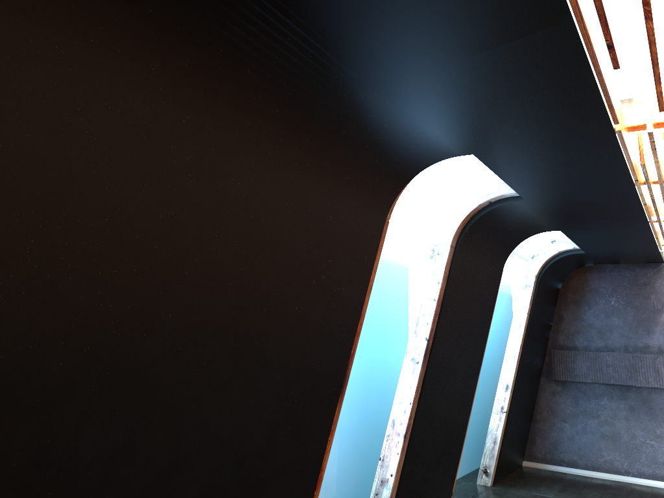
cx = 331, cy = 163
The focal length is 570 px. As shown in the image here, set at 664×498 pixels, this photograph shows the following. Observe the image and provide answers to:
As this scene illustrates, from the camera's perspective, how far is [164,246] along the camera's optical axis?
2.46 meters

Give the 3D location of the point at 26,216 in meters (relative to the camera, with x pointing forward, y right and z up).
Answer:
(1.95, -1.05, -0.18)

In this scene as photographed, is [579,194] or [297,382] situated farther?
[579,194]

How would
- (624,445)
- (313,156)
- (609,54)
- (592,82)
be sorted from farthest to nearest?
1. (624,445)
2. (313,156)
3. (592,82)
4. (609,54)

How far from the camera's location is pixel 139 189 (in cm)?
231

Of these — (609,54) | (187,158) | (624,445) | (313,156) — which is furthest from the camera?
(624,445)

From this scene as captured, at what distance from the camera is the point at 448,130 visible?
3413 mm

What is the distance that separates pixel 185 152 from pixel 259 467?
6.40 feet

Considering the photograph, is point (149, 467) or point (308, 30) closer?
point (308, 30)

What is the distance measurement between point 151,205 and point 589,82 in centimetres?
209

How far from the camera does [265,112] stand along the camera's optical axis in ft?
9.06

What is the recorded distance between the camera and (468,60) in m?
2.57

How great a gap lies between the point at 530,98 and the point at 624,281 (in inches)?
280

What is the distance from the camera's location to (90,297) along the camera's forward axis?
7.21 ft

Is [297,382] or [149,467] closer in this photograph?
[149,467]

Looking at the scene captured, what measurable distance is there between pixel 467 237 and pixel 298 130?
289 cm

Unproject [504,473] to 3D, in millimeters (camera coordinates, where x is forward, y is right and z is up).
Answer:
(7899, 2391, -4297)

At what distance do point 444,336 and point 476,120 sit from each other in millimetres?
2788

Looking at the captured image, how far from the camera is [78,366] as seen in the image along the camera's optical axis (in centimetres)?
220

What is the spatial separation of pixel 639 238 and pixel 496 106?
4.54 meters

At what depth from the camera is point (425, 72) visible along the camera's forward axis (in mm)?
2703

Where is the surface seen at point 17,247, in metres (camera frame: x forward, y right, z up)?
(1.94, -1.07, -0.29)

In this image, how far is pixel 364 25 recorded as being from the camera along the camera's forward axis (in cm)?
232
